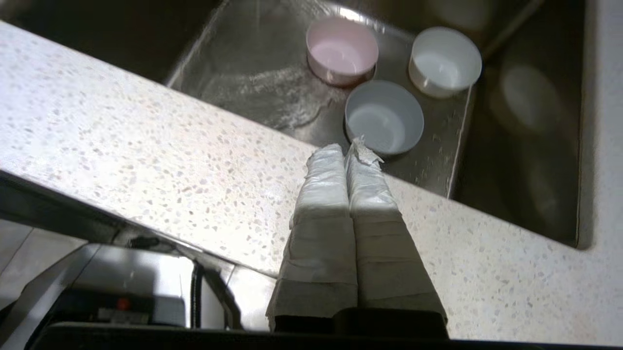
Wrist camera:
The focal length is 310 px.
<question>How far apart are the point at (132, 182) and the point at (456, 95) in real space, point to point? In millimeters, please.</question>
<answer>Somewhere around 516 mm.</answer>
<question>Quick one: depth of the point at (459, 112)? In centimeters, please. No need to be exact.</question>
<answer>Roughly 53 cm.</answer>
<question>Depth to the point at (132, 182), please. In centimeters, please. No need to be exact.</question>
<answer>The camera is 21 cm from the point at (132, 182).</answer>
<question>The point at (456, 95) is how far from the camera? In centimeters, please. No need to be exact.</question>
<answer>That's 54 cm.</answer>
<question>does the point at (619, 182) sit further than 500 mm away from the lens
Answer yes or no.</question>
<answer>No.</answer>
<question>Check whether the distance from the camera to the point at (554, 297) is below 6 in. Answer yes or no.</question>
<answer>No.</answer>
